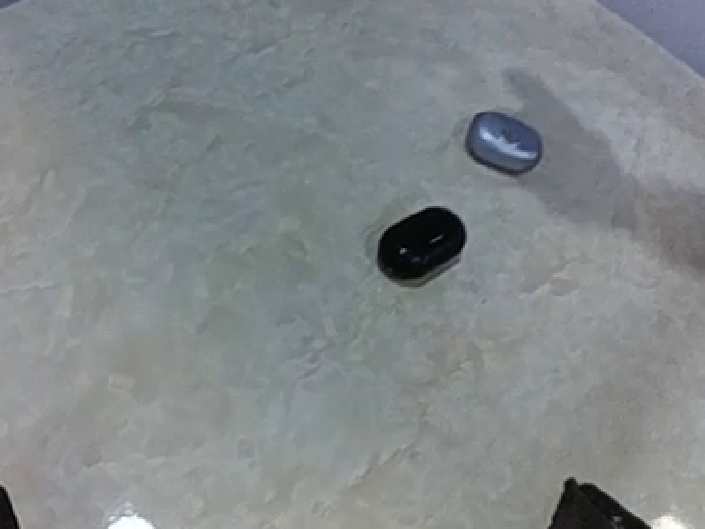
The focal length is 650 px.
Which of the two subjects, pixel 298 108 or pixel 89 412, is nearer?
pixel 89 412

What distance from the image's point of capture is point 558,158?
0.54 metres

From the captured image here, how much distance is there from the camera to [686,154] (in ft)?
1.96

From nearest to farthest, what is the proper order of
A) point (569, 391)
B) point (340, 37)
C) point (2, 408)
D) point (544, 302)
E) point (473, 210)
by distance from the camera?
point (2, 408)
point (569, 391)
point (544, 302)
point (473, 210)
point (340, 37)

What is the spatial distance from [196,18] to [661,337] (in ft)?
1.53

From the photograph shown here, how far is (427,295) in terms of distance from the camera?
428 mm

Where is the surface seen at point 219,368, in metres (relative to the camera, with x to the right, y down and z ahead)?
(-0.074, 0.060, 0.365)

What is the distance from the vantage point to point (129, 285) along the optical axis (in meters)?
0.38

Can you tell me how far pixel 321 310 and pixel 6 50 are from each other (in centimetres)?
33.7

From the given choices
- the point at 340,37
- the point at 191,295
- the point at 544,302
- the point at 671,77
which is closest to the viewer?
the point at 191,295

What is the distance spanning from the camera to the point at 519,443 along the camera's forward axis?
0.38m

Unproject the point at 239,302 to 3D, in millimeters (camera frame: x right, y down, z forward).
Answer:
(-68, 24, 392)

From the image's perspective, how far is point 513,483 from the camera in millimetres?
366

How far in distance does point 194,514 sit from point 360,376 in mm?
126

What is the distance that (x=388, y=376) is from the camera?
0.39 m

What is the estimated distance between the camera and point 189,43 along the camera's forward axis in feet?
1.70

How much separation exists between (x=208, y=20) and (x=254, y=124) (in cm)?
13.7

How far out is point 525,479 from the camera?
369 millimetres

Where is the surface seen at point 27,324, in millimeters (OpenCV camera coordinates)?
(-186, 38, 346)

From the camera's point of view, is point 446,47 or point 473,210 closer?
point 473,210

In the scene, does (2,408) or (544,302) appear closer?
(2,408)

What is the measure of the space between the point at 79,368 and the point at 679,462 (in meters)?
0.39

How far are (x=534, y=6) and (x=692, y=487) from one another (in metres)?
0.54
